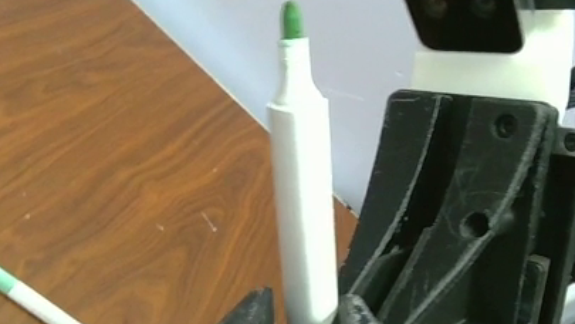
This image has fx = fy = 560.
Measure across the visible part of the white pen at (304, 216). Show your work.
Real size ≈ 1.3 cm
Edge pixels: (277, 218), (332, 215)
Size in pixels = √((332 − 277)² + (218 − 215)²) = 55 px
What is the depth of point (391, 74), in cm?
74.8
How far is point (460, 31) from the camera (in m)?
0.196
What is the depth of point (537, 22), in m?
0.186
